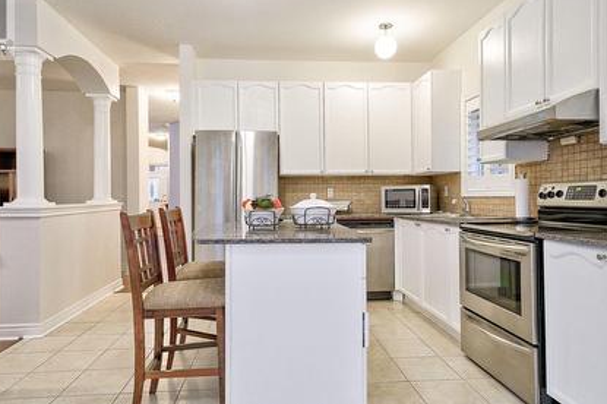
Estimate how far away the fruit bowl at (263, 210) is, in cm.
225.0
